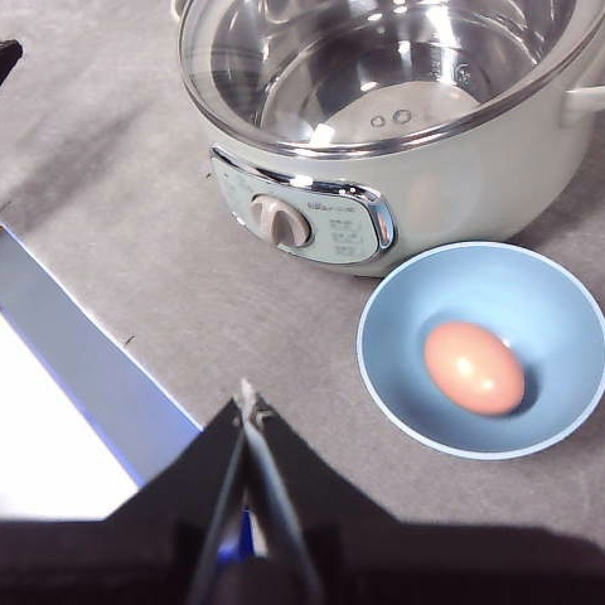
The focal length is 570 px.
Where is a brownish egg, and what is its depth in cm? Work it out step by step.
Pixel: (474, 366)
Edges: (446, 396), (501, 342)
Size in the image = √((501 - 446)² + (396 - 342)²) = 77 px
True size ≈ 4.1 cm
Distance from the camera = focal length × true size / size in the image = 570 × 4.1 / 77 = 30.4 cm
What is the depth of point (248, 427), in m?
0.112
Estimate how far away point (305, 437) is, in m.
0.357
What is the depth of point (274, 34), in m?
0.402
